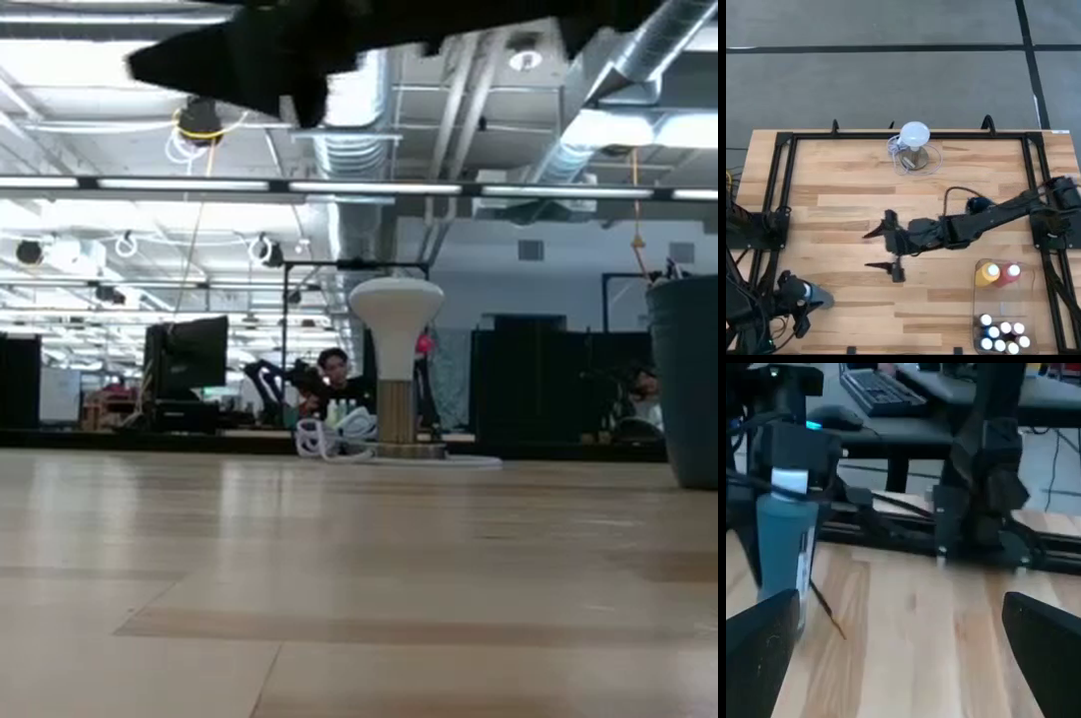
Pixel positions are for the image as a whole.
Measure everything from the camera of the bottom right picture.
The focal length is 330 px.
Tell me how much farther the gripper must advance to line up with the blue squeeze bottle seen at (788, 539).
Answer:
0.146 m.
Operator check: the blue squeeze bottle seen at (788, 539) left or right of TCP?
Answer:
Left.
